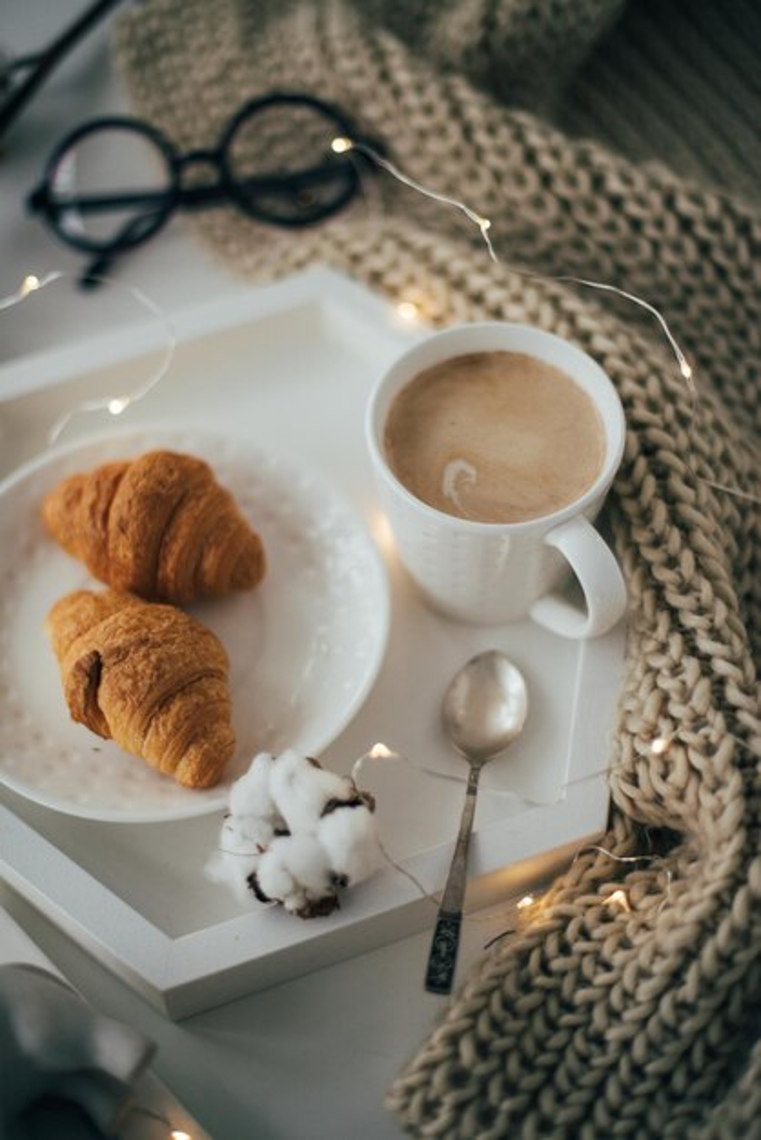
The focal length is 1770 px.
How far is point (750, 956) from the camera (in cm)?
52.5
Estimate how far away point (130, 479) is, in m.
0.591
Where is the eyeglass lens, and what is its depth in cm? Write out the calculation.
Position in the image: (288, 164)
Opposite edges: (241, 119), (335, 208)
Apparent size = √((335 - 241)² + (208 - 119)²) = 129 px
Actual size ≈ 5.4 cm
Depth = focal length × actual size / apparent size = 1770 × 5.4 / 129 = 74.1 cm
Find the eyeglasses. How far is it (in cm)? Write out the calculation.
Position in the image: (162, 179)
Opposite edges: (28, 204), (377, 146)
Apparent size = √((377 - 28)² + (204 - 146)²) = 354 px
Actual size ≈ 14.6 cm
Depth = focal length × actual size / apparent size = 1770 × 14.6 / 354 = 73.0 cm
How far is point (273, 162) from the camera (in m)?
0.736
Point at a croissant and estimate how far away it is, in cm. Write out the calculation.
Position in the image: (157, 529)
Opposite edges: (46, 498), (263, 559)
Apparent size = √((263 - 46)² + (559 - 498)²) = 225 px
Actual size ≈ 7.5 cm
Depth = focal length × actual size / apparent size = 1770 × 7.5 / 225 = 59.0 cm
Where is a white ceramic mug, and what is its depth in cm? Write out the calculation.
Position in the image: (505, 547)
Opposite edges: (454, 328), (552, 631)
Apparent size = √((552 - 454)² + (631 - 328)²) = 318 px
Actual size ≈ 10.2 cm
Depth = focal length × actual size / apparent size = 1770 × 10.2 / 318 = 56.8 cm
